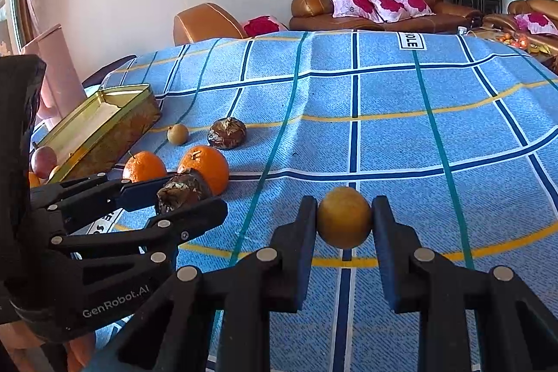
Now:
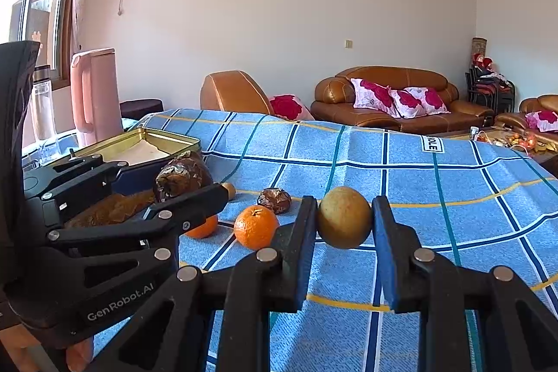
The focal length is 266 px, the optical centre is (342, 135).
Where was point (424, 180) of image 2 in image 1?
[404, 83]
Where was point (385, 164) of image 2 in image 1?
[356, 69]
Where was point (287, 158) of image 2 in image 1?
[244, 80]
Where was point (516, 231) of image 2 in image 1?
[524, 146]
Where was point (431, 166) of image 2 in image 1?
[412, 66]
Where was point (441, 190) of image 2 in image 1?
[426, 95]
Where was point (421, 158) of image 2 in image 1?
[398, 57]
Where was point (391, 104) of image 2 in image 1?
[372, 9]
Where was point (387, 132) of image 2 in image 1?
[356, 32]
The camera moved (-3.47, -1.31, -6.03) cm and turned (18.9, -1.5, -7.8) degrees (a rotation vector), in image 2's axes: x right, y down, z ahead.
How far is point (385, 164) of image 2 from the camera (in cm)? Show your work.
Match in image 1: (356, 69)
Lens distortion: small
Without the rotation = (356, 69) rotated by (-18.9, 1.5, 7.8) degrees = (365, 161)
Shift in x = 365 - 385 = -20 px
Pixels from centre = 365 - 342 = 23 px
Depth = (focal length * move right - pixels from centre * move ahead) / shift = (266 * (-3.47) - 23 * (-6.03)) / (-20) = (-923.02 - (-138.69)) / (-20) = -784.33 / (-20) = 39.2 cm
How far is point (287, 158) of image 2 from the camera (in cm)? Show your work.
Match in image 1: (244, 80)
Lens distortion: too large to triangulate
Estimated depth ≈ 41.3 cm
